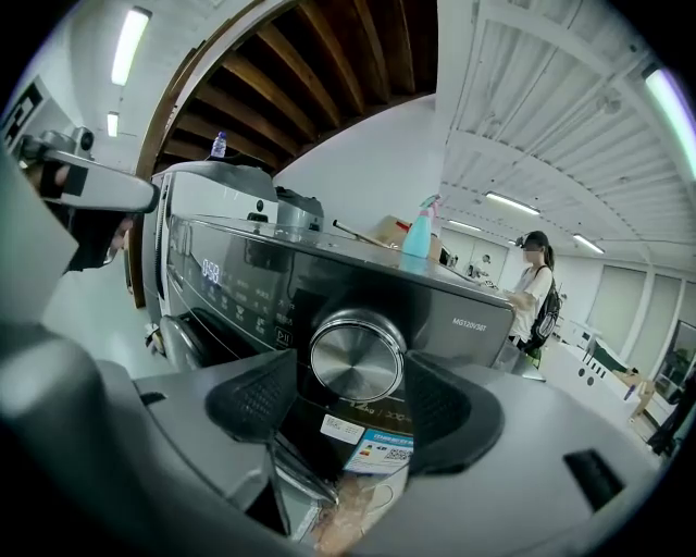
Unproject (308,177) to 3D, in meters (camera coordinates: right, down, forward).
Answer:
(-0.436, -1.045, 1.609)

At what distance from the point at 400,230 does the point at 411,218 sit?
847 mm

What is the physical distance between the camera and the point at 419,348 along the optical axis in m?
0.104

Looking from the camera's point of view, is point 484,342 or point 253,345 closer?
point 484,342

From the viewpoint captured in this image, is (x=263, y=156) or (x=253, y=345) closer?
(x=253, y=345)

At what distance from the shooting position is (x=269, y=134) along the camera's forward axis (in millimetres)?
1165

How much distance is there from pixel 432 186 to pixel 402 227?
112.8cm

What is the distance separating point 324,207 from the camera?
164.9cm

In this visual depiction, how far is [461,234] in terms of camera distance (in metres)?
5.448

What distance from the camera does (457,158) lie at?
6.953 feet

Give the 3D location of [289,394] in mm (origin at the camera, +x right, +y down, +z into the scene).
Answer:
(-33, 68, 78)

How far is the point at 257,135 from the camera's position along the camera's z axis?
3.770ft

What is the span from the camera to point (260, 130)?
42.26 inches

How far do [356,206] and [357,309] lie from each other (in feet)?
5.360

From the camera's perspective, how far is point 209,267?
6.05 inches

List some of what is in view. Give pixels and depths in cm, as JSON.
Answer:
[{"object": "washing machine", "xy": [484, 317], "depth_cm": 9.1}]

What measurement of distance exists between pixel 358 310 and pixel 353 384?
51mm
